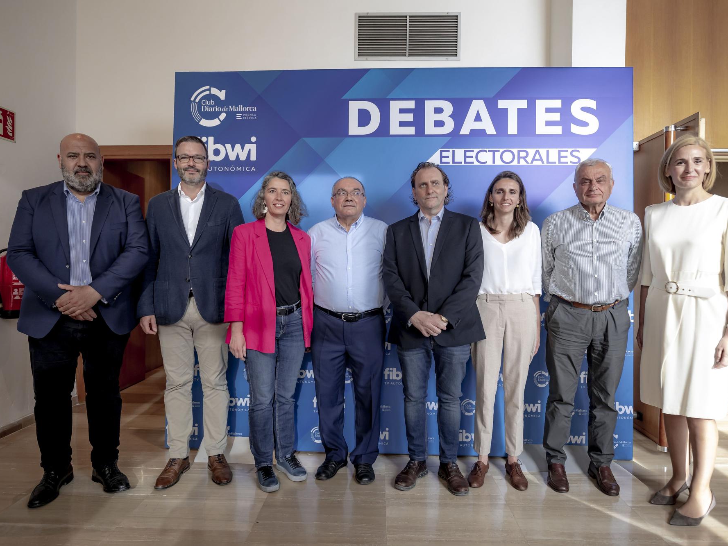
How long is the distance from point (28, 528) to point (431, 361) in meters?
2.28

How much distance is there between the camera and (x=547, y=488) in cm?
276

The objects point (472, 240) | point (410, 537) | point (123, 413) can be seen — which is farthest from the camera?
point (123, 413)

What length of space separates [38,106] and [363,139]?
2811 millimetres

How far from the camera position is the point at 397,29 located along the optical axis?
13.8 ft

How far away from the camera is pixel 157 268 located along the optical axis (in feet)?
9.18

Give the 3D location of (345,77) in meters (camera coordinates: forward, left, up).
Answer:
(3.30, 0.13, 1.40)

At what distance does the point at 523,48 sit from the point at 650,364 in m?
2.99

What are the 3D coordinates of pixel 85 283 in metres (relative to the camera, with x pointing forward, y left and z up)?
(2.55, 1.54, -0.06)

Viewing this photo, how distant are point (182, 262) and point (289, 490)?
1.49 metres

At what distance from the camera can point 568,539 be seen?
88.2 inches

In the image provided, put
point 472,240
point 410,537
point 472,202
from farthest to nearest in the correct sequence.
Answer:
point 472,202
point 472,240
point 410,537

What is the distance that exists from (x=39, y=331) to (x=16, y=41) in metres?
2.63

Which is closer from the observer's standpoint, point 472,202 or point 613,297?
point 613,297

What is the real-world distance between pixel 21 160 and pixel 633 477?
5039 millimetres

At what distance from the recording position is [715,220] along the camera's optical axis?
2.38 meters

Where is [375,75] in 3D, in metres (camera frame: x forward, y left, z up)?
(3.29, -0.08, 1.42)

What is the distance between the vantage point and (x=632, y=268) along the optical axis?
282 cm

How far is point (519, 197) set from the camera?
2765mm

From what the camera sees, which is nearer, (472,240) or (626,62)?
(472,240)

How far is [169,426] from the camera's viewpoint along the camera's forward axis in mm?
2879

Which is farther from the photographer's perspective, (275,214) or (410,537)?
(275,214)

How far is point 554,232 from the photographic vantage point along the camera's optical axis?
2869mm
